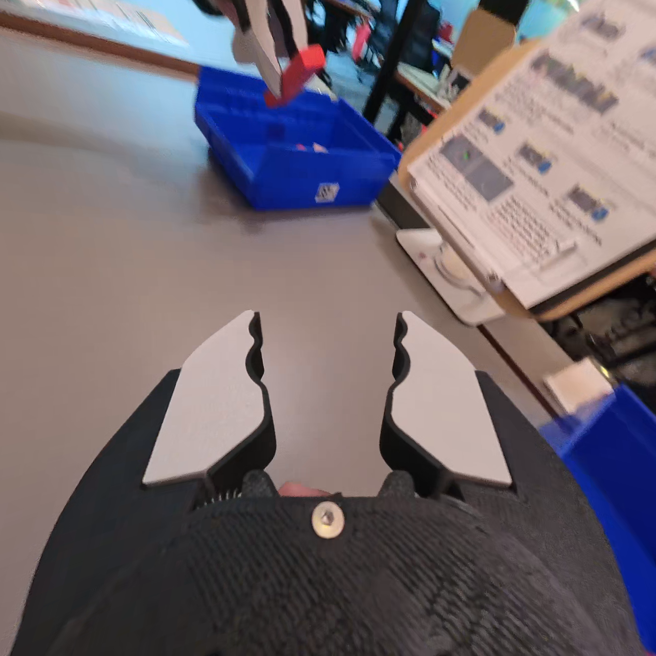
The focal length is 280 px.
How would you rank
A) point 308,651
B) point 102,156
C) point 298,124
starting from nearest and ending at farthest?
1. point 308,651
2. point 102,156
3. point 298,124

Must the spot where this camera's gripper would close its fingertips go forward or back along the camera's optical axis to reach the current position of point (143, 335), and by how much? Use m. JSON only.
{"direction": "forward", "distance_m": 0.116}

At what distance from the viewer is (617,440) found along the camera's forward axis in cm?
32.9

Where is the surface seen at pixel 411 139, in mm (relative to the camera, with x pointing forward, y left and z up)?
(2526, -764, 1730)

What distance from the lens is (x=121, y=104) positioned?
45.4 cm

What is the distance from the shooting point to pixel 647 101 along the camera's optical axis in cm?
29.9

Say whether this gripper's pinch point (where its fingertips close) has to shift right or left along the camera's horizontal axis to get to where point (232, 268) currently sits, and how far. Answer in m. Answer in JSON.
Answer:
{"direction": "left", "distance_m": 0.120}

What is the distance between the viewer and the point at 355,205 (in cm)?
54.4

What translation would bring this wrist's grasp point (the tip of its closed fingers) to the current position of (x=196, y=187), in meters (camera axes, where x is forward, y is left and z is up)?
(0.262, 0.194, 0.201)

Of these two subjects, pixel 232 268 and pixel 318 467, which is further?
pixel 232 268

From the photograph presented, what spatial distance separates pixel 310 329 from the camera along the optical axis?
1.100 ft

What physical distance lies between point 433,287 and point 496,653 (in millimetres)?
489

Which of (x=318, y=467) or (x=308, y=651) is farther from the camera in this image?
(x=318, y=467)

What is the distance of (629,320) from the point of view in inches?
81.34

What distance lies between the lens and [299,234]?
0.433m

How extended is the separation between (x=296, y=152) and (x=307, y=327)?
9.21 inches

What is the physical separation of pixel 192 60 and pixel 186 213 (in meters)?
0.507

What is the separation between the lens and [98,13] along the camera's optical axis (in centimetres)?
56.6

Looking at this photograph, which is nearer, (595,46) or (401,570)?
(401,570)

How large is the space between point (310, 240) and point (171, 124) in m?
0.322

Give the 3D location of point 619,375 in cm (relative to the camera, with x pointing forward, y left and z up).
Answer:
(164.1, -174.1, -28.4)

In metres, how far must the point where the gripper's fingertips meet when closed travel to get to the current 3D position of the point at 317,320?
0.203

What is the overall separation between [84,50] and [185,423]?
0.798 m

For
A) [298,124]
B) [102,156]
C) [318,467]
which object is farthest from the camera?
[298,124]

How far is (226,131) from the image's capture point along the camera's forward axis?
481 millimetres

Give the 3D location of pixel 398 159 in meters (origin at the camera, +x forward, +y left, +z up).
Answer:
(0.504, -0.129, 0.309)

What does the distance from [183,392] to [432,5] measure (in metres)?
5.045
